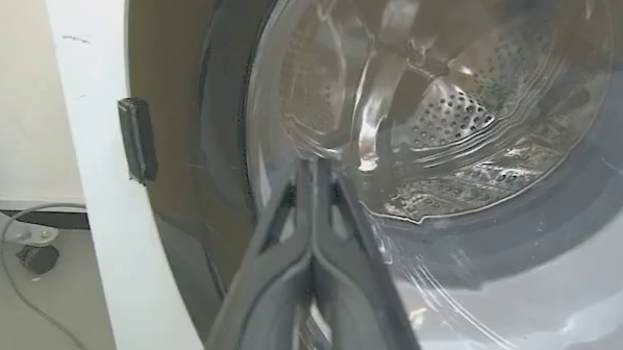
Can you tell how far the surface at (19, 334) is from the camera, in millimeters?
848 mm
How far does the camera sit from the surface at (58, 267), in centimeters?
99.8 cm
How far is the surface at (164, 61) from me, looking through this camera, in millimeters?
337 mm
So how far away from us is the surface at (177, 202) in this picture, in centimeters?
38.5 cm
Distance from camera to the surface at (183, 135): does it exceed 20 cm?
yep
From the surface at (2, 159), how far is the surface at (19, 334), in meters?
0.362 m
